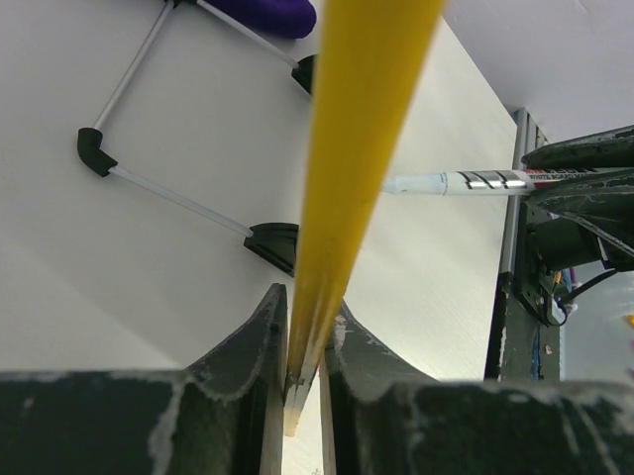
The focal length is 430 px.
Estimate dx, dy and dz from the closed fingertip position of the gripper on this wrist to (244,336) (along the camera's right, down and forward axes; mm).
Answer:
(-11, 3, -54)

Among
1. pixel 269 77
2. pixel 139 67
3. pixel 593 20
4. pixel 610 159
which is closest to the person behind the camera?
pixel 610 159

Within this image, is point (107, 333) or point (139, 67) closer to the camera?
point (107, 333)

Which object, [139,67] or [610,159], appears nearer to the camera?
[610,159]

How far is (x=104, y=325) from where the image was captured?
0.632 ft

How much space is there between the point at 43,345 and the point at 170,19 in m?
0.217

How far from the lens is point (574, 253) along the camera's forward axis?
506 millimetres

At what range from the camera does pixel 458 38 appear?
696 mm

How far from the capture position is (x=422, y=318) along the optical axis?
0.355 meters

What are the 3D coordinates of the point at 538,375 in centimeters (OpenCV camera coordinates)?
(23.4, 14.6, 45.3)

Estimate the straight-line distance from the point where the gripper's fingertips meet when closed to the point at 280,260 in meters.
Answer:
0.118

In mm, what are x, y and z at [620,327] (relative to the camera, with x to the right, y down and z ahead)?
(498, 147, 705)

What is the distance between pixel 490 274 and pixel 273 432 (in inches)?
16.58

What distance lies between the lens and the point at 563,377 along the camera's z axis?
1.612ft

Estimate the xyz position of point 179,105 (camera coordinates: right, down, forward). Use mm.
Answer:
(-85, -81, 261)

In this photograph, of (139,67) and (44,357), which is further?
(139,67)

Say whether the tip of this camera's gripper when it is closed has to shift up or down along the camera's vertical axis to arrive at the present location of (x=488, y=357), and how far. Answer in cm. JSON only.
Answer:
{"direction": "down", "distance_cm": 9.5}

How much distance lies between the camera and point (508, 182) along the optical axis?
0.172 meters

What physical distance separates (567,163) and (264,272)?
169mm

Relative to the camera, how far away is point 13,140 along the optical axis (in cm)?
19.2

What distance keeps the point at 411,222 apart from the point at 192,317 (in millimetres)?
233

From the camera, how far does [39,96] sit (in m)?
0.206

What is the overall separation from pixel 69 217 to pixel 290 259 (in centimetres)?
12.4

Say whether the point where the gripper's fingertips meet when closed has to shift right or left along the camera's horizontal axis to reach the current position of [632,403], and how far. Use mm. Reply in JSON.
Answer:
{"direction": "right", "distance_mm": 29}

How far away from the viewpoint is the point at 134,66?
246 mm

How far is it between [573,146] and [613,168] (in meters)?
0.017

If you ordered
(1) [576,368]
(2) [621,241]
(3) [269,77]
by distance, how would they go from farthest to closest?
(1) [576,368] > (3) [269,77] > (2) [621,241]
